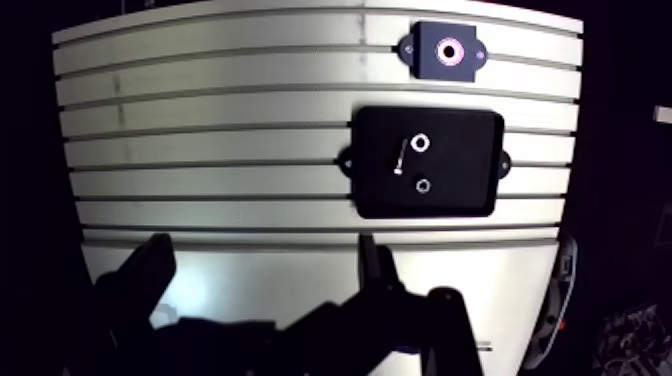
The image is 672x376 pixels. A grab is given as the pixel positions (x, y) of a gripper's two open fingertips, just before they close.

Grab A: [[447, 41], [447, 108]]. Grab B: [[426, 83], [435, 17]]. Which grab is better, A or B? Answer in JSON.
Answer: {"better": "B", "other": "finger_hits_object"}

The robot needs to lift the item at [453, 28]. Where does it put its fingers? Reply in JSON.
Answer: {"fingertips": [[444, 85], [445, 18]]}

